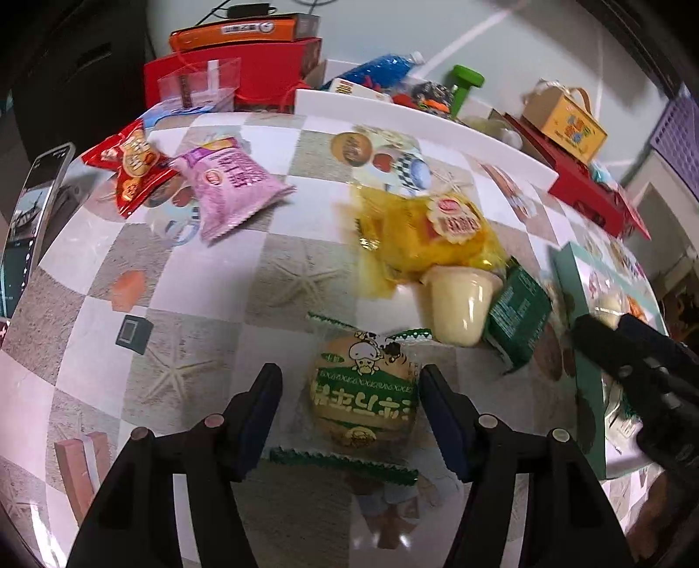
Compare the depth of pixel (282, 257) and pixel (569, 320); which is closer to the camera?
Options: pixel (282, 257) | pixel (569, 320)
pixel (282, 257)
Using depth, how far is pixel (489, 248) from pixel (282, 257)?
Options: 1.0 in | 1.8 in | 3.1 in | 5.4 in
5.4 in
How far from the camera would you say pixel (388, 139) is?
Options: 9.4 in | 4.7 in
9.4 in
